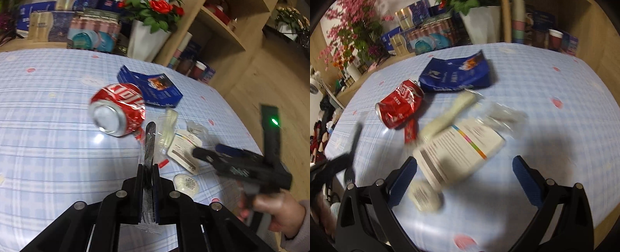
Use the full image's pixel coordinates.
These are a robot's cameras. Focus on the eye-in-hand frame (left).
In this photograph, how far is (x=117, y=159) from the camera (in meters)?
0.197

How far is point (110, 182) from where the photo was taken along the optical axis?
0.167 meters

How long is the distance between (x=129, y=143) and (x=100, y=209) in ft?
0.562

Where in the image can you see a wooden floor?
(281, 84)

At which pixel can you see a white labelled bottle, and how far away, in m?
[183, 153], 0.247 m

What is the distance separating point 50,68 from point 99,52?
0.221 metres

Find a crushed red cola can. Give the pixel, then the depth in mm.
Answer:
(116,109), 188 mm

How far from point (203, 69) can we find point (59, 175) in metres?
0.796

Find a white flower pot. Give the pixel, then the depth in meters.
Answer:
[145, 40], 0.489 meters

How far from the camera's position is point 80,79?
0.284 meters

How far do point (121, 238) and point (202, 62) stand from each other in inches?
38.90

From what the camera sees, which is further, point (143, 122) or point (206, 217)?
point (143, 122)

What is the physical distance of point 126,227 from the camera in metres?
0.133

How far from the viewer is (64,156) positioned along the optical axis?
0.158 meters

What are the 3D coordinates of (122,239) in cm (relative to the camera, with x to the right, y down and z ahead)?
(-3.8, 13.8, 12.1)

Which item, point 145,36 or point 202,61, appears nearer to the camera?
point 145,36

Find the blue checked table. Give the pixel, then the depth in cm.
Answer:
[36, 129], 15.7 cm

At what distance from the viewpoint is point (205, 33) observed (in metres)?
0.791

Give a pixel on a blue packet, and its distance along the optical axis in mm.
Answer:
(152, 87), 366 mm

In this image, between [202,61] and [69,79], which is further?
[202,61]

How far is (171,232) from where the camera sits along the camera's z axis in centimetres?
15.2

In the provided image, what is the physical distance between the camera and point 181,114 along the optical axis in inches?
14.65

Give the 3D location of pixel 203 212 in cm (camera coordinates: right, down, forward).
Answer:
(2.8, 4.8, 6.3)
